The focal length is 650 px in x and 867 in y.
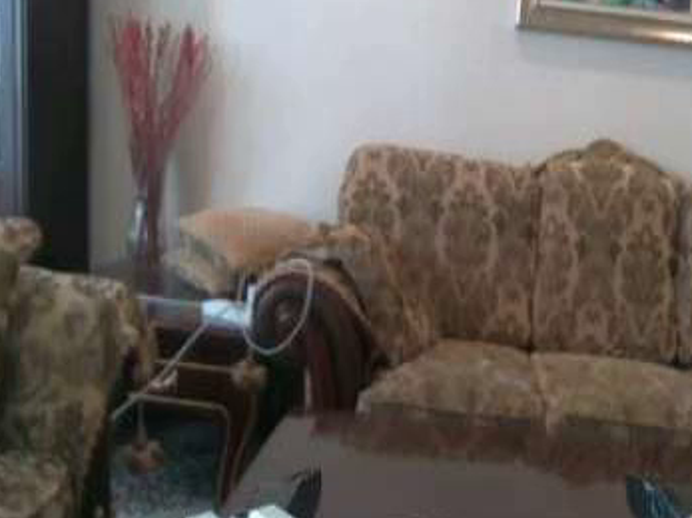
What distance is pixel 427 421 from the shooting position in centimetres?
144.4

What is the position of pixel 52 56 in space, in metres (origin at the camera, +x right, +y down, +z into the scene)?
(-1.130, -0.594, 2.738)

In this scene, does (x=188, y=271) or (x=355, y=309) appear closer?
(x=355, y=309)

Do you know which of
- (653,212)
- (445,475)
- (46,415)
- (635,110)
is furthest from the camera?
(635,110)

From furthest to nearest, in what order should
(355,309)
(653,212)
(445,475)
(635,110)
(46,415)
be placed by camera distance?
(635,110) → (653,212) → (355,309) → (46,415) → (445,475)

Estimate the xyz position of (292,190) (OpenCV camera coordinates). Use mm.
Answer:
(-219, -221, 2843)

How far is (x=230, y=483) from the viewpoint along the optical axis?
2.119 metres

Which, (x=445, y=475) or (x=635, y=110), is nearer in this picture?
(x=445, y=475)

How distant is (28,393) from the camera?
142.5cm

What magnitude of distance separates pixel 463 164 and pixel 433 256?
0.964 ft

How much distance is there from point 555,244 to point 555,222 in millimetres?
63

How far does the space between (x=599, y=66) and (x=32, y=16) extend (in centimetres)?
219.4

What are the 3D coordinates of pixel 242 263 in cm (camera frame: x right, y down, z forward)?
(-34.2, 1.2, 228.2)

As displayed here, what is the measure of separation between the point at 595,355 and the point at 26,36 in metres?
2.270

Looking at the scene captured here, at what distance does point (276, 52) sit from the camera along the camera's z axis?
2818mm

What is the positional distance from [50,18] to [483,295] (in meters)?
1.856

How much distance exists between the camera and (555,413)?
1.764 metres

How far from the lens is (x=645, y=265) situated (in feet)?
7.488

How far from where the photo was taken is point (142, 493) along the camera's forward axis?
2.276m

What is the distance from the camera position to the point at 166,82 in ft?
9.274

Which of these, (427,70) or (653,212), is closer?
(653,212)

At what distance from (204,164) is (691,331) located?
6.713 feet

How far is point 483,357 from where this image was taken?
2124 millimetres
